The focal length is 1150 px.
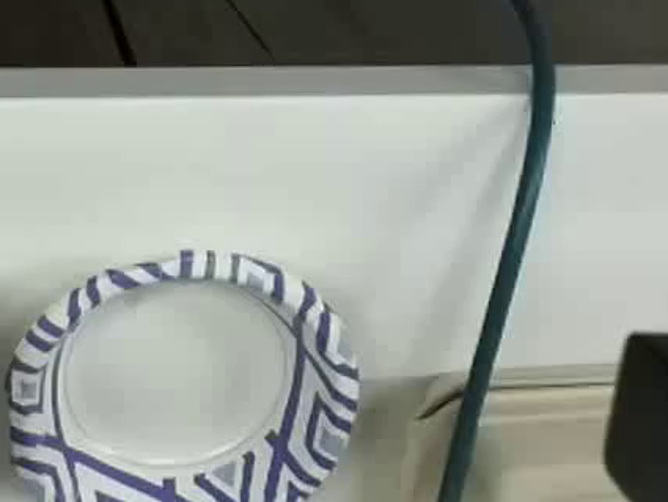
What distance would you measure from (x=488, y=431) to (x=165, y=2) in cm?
29.2

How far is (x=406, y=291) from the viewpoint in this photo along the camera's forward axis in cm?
52.2

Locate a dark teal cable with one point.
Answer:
(506,265)

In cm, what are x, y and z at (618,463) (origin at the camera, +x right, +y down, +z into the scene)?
(3.8, 2.9, 17.0)

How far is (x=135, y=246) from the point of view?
47.7 centimetres

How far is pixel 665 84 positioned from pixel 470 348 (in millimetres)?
137

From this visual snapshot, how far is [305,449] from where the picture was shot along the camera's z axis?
1.680 feet

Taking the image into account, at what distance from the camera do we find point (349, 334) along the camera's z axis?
20.66 inches

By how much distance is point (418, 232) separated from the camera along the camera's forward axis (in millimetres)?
510

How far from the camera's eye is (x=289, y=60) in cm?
55.4

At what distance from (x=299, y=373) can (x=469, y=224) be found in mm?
96

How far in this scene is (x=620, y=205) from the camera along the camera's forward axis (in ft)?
1.72

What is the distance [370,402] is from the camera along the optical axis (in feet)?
1.78

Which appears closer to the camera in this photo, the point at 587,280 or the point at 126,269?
the point at 126,269

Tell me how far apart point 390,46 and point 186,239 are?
0.17 m

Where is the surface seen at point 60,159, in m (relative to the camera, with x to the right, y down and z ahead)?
(-0.108, -0.037, 0.451)
